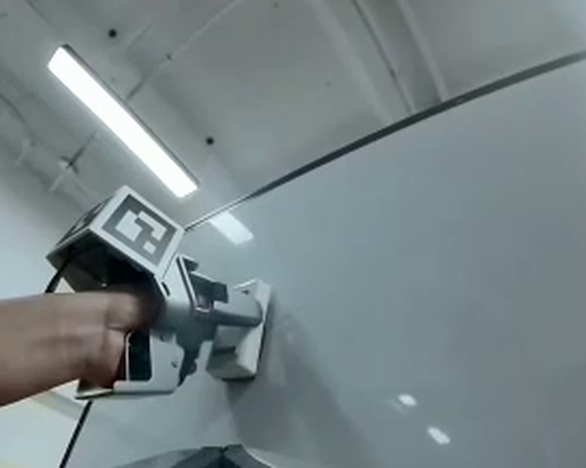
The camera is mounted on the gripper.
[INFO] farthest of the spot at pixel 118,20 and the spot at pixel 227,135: the spot at pixel 227,135
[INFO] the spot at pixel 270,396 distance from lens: 0.27m
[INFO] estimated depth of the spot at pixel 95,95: 1.67m
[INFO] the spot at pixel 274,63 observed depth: 2.21m
